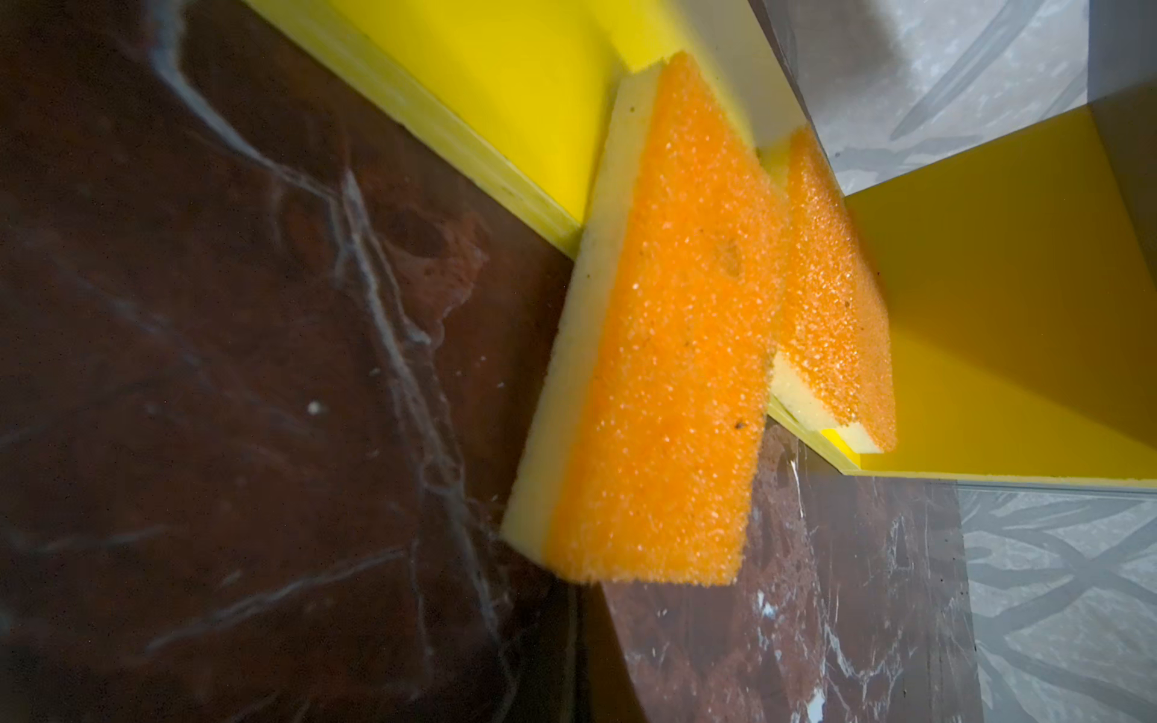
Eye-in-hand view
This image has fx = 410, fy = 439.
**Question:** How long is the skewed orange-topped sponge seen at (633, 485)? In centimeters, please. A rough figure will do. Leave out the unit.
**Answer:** 12

